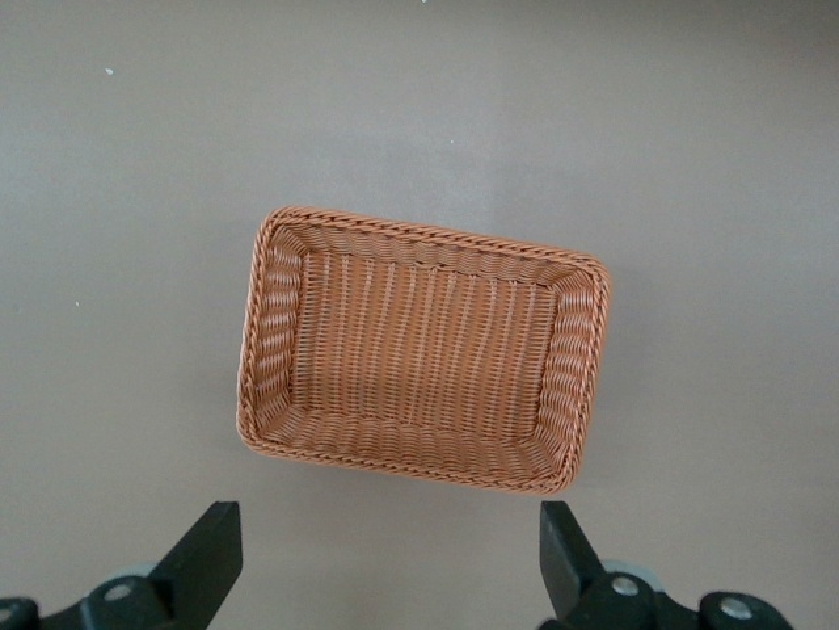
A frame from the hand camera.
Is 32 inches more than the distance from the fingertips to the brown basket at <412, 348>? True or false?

true

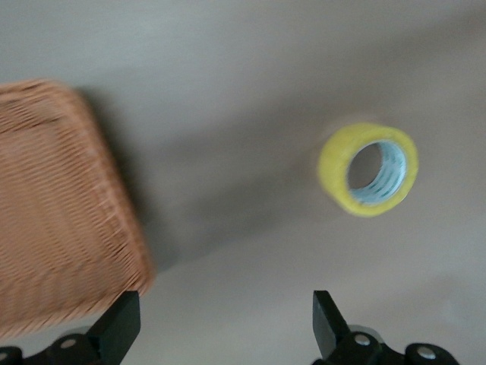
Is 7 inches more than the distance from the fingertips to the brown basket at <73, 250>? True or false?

false

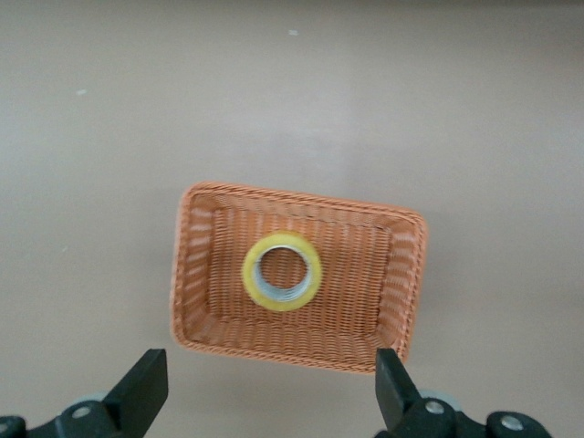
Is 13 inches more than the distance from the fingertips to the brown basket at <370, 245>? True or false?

false

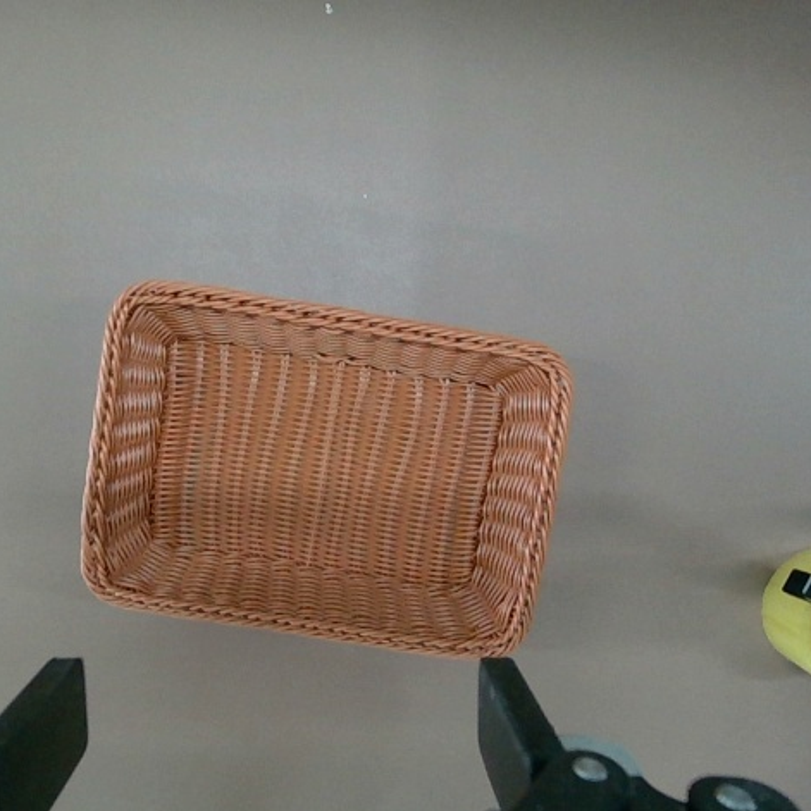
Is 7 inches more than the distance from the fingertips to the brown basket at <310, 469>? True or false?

false

